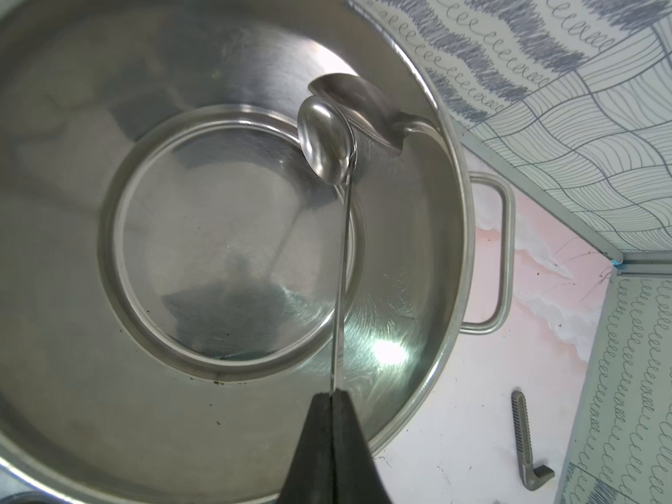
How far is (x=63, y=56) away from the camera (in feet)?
0.451

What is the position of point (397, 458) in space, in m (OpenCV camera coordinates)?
(0.073, 0.231, 0.345)

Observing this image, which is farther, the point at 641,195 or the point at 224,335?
the point at 641,195

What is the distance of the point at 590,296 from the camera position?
0.467 metres

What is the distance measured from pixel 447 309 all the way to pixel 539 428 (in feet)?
1.264

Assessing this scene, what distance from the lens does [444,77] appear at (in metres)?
0.358

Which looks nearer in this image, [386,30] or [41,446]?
[41,446]

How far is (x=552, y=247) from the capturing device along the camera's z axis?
443 millimetres

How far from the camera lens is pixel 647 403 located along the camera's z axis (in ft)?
1.465

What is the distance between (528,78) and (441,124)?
22.8cm

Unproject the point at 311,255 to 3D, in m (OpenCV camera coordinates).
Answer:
(-0.028, 0.003, 0.317)

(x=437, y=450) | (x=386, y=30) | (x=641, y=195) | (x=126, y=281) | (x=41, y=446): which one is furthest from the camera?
(x=641, y=195)

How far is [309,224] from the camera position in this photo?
1.039 feet

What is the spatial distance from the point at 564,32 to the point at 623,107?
109 mm

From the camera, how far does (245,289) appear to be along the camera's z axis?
0.294 m

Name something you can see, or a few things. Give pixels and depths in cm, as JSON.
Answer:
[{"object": "spoon", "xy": [324, 143], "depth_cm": 23.2}]

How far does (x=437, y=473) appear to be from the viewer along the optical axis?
0.362 m

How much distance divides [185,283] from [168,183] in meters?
0.093
